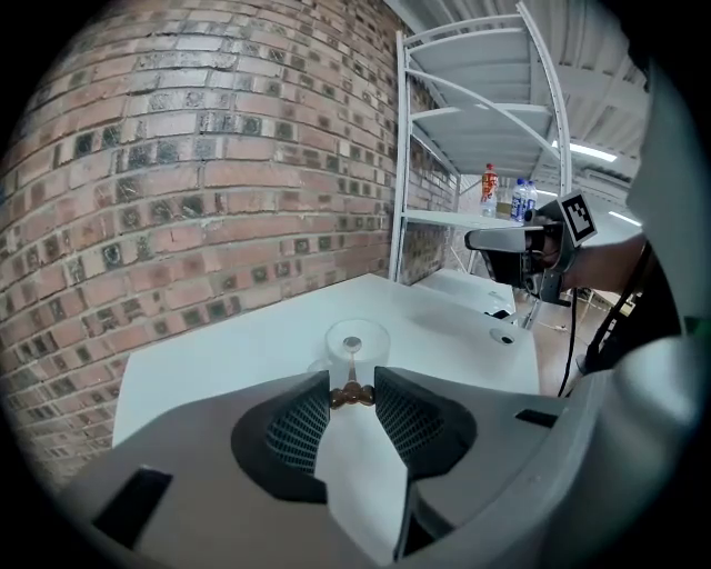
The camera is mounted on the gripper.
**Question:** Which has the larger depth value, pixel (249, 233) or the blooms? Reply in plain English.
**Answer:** I can't see the blooms here.

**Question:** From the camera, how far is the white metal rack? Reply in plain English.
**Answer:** About 56.6cm.

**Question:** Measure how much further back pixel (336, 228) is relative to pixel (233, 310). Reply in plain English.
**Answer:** The gap is 16.0cm.

